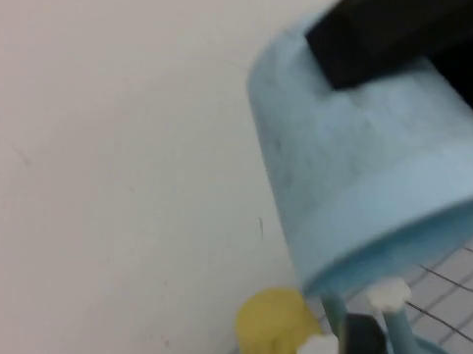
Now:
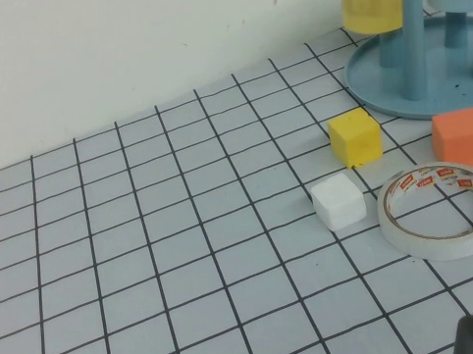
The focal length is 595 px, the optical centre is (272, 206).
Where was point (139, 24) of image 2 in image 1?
out of view
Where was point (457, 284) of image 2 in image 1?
out of view
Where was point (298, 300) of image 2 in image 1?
out of view
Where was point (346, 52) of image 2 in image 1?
out of view
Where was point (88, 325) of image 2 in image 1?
out of view
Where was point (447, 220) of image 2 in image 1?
out of view
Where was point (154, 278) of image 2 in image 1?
out of view
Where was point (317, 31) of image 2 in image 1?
[222, 352]
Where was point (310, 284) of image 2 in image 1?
out of view
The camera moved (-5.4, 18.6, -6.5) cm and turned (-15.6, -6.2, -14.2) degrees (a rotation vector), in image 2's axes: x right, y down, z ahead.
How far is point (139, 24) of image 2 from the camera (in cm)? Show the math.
Match in image 1: out of view, so can't triangulate
Estimated depth ≈ 64.1 cm
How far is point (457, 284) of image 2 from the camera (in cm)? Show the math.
Match in image 1: out of view, so can't triangulate
Estimated depth ≈ 42.4 cm
